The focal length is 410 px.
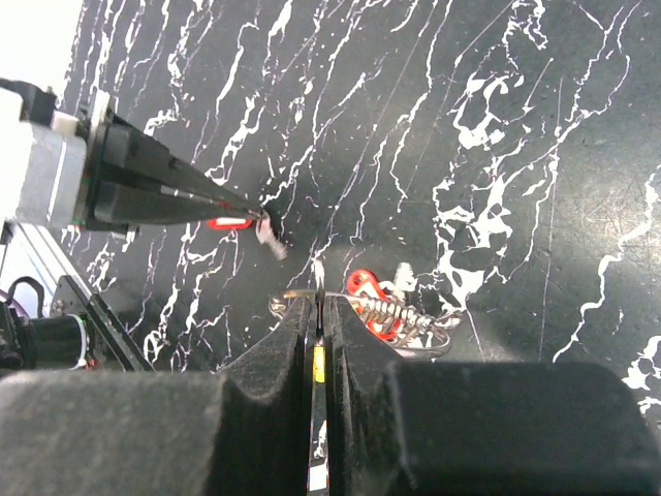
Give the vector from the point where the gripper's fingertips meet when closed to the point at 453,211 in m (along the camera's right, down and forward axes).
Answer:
(0.079, -0.040, 0.087)

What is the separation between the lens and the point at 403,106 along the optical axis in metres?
0.257

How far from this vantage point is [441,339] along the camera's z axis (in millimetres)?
238

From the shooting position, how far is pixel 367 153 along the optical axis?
10.67 inches

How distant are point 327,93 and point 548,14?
0.467 ft

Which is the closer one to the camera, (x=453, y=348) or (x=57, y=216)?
(x=57, y=216)

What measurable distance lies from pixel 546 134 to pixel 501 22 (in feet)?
0.233

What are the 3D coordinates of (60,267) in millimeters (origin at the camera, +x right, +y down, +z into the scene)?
(-366, 21, 543)

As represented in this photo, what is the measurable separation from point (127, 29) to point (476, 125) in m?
0.432

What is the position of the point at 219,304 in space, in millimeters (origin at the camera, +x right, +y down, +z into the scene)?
(-97, 45, 351)

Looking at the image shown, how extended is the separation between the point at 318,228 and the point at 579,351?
17.5 cm

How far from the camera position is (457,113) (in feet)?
0.778

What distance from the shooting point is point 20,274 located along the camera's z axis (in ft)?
2.072

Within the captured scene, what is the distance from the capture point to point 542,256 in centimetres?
20.8

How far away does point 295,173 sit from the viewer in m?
0.306

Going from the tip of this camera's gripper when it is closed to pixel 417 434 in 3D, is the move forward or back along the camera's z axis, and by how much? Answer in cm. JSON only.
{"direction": "back", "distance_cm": 11.0}

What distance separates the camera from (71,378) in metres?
0.033

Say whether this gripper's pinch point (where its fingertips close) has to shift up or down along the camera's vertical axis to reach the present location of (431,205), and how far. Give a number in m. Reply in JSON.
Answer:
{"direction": "up", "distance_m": 0.045}

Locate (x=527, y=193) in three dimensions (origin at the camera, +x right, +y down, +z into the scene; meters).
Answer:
(0.104, -0.031, 0.214)

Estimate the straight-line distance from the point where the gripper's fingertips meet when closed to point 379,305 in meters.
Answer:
0.112

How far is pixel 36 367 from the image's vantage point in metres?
0.419

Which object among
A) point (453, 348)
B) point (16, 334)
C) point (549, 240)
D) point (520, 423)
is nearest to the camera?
point (520, 423)

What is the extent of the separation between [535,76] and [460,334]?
0.145 m

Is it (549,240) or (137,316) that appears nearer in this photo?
(549,240)

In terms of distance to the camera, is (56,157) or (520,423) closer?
(520,423)

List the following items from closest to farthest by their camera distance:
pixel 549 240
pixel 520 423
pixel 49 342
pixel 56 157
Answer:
pixel 520 423, pixel 56 157, pixel 549 240, pixel 49 342

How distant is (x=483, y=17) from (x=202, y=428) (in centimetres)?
26.6
